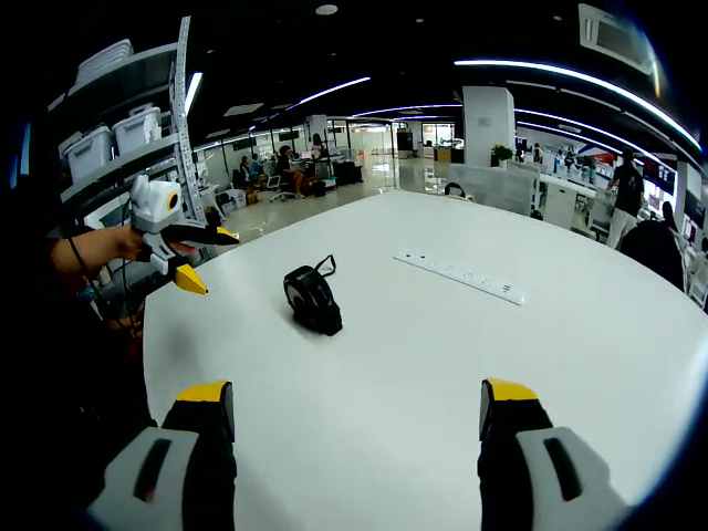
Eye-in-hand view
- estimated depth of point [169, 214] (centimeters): 25
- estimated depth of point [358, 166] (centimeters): 505
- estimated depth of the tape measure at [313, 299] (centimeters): 32
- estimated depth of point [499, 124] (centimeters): 347
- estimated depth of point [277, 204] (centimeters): 420
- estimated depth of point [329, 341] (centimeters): 33
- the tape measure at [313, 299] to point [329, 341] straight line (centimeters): 7
